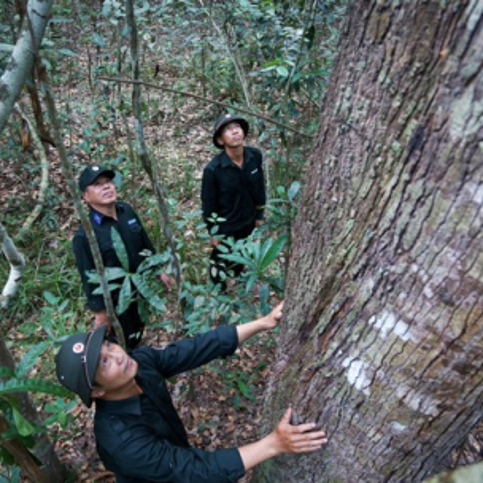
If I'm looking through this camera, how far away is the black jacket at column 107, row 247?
Somewhere near 316 cm.
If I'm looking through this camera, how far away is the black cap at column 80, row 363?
Somewhere near 204 cm.
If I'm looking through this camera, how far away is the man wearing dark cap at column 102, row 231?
Somewhere near 322 cm.
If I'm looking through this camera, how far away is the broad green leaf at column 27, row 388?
Somewhere near 180 cm.
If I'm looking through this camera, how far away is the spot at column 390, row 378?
Somewhere near 146 cm.
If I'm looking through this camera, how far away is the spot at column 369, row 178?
Somewhere near 139 cm.
